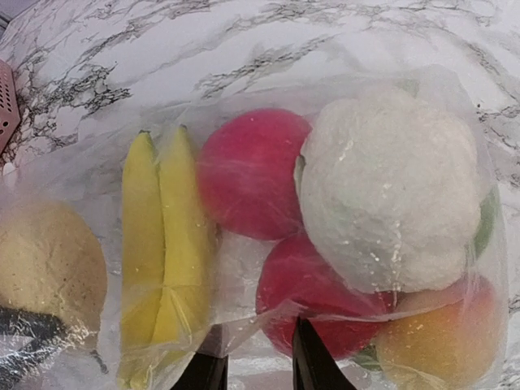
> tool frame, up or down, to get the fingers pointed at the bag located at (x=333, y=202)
Up.
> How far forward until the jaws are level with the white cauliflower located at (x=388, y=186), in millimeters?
32 mm.
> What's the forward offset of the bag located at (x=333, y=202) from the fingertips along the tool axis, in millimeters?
36 mm.
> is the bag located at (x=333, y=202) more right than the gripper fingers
Yes.
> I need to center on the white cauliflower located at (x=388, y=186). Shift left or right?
Right.
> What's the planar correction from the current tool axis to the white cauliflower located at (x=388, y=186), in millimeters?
Right 51 mm, then up 44 mm.
